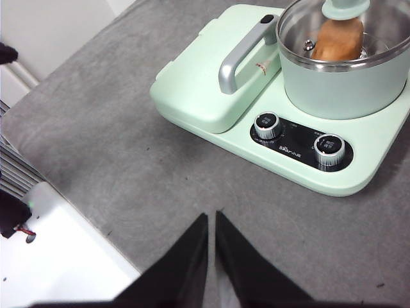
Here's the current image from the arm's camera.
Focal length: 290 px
From the viewpoint of this photo, the lid at (347, 26) is 33.9 centimeters away.
The distance from the camera to the potato at (337, 40) is 33.5 centimeters.
The point at (349, 79) lies at roughly 31.5 centimeters from the camera.
Ranking the point at (386, 31) and the point at (264, 45) by depth, the farther comes out as the point at (264, 45).
